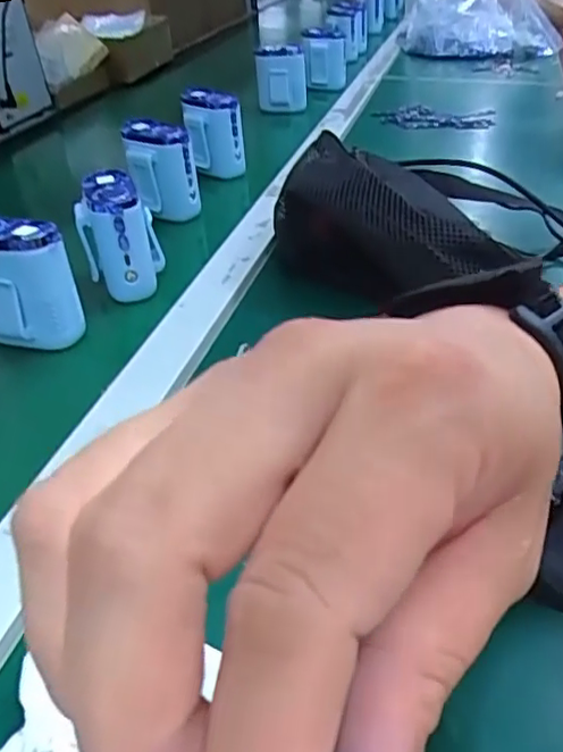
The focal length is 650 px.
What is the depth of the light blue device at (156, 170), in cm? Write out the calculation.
Edges: (151, 118), (172, 221)
Physical size ≈ 10.1 cm
Size in the image = √((172 - 151)² + (221 - 118)²) = 105 px
Depth = focal length × physical size / size in the image = 650 × 10.1 / 105 = 62.5 cm
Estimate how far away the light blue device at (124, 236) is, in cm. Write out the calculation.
Edges: (98, 170), (138, 301)
Physical size ≈ 10.8 cm
Size in the image = √((138 - 98)² + (301 - 170)²) = 137 px
Depth = focal length × physical size / size in the image = 650 × 10.8 / 137 = 51.2 cm
